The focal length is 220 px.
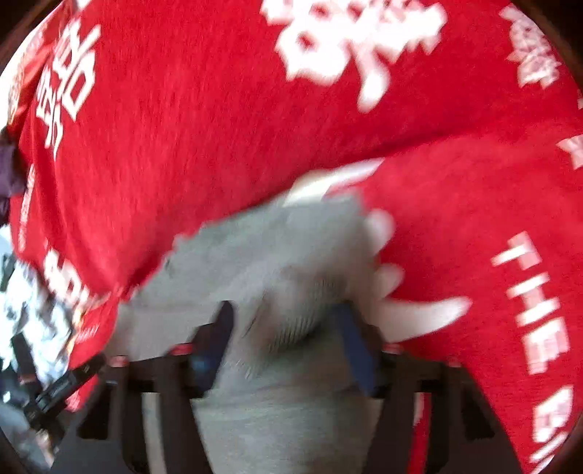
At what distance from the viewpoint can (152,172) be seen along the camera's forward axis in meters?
0.208

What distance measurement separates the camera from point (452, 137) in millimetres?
182

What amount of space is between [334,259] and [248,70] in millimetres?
180

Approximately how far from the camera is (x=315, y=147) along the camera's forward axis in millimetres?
206

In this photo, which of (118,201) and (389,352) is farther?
(118,201)

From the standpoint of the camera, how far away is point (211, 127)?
18.0 cm

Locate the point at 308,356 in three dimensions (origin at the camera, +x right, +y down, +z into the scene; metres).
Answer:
(0.014, 0.068, 0.131)

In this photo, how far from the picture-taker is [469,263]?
108 millimetres

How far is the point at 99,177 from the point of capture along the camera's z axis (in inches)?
8.89

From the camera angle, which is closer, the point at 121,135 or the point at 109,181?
the point at 121,135

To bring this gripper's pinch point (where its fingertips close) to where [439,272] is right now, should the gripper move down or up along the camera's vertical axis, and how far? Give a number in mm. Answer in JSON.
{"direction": "up", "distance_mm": 21}

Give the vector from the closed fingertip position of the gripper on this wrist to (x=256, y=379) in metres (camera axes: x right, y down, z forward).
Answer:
(-0.022, 0.053, 0.006)

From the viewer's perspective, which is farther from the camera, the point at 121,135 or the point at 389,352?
the point at 121,135

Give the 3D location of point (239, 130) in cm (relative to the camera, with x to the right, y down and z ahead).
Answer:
(-4.3, -10.9, 18.3)

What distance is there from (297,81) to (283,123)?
0.043m

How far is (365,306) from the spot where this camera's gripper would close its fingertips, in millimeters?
49

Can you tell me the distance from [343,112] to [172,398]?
0.757ft

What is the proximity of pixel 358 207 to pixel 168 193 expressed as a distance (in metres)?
0.201

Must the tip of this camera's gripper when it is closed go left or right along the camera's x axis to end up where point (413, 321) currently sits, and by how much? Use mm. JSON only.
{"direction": "right", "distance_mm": 73}

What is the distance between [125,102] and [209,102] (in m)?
0.122

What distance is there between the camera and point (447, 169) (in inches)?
6.27

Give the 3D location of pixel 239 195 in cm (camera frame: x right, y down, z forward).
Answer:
(-5.3, -6.0, 24.4)

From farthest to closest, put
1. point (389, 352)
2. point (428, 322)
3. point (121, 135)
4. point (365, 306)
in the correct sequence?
point (121, 135) > point (365, 306) > point (428, 322) > point (389, 352)

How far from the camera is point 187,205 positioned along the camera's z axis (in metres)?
0.242

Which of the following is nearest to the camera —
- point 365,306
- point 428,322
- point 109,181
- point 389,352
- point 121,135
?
point 389,352

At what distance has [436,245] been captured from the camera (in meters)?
0.129

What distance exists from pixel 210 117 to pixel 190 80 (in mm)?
50
